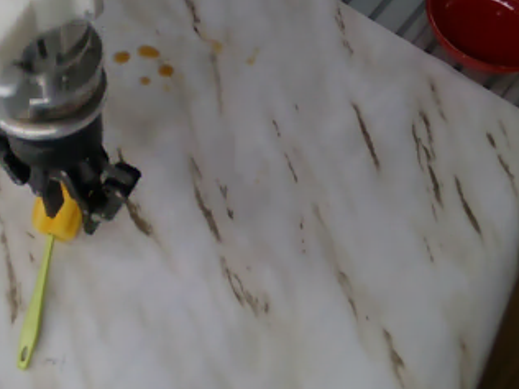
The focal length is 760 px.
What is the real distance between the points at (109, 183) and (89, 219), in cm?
6.6
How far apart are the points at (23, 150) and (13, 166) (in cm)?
8.9
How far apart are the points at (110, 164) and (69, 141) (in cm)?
5.3
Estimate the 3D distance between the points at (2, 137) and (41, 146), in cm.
9.2
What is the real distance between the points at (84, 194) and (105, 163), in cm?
4.2
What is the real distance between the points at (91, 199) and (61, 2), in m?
0.217
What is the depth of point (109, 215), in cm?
63.0
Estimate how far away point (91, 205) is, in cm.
63.4
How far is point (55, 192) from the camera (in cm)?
68.0
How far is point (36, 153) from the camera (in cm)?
56.0
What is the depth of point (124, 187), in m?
0.591
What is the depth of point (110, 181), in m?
0.605
